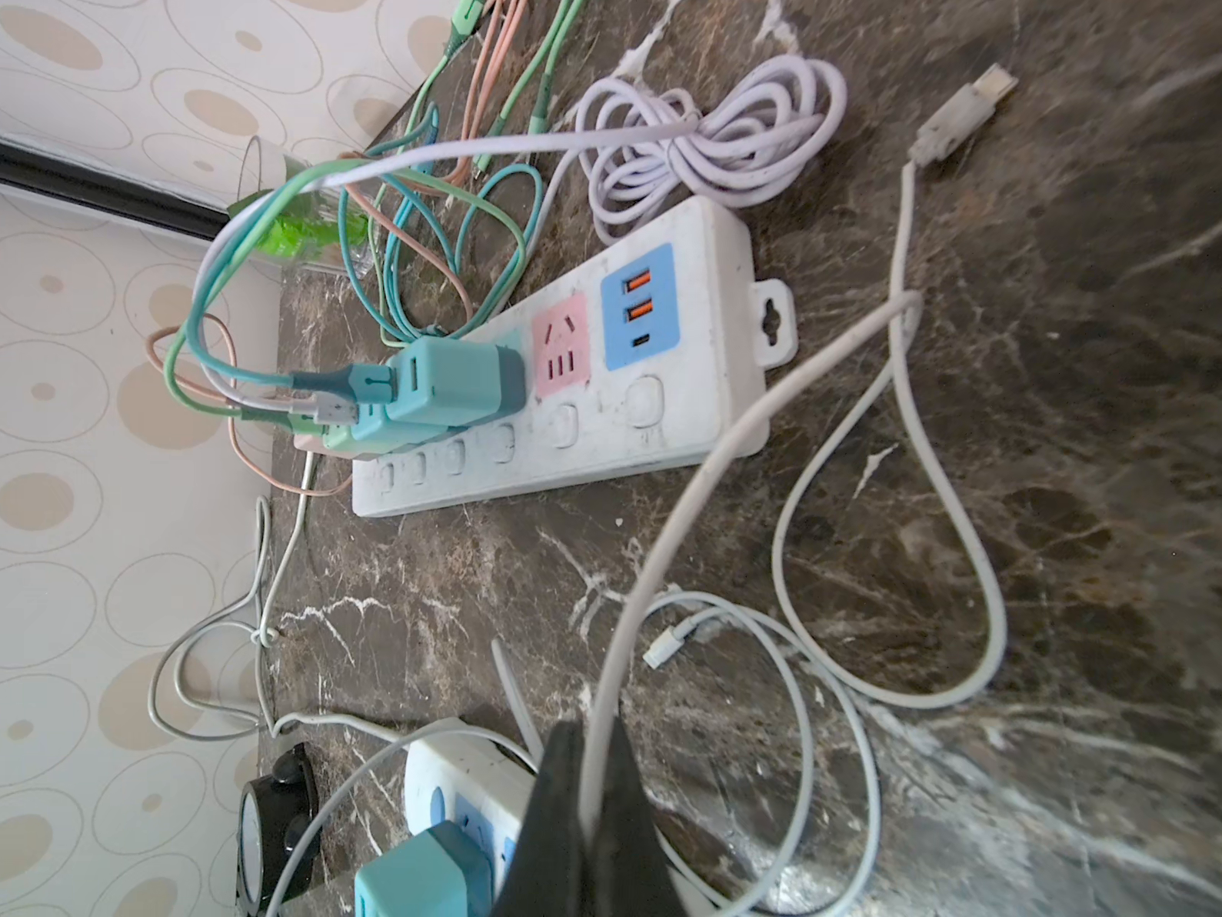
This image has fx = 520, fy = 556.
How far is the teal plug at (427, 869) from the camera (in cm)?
21.7
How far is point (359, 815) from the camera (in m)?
0.401
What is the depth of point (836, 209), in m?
0.162
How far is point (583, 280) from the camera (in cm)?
20.1
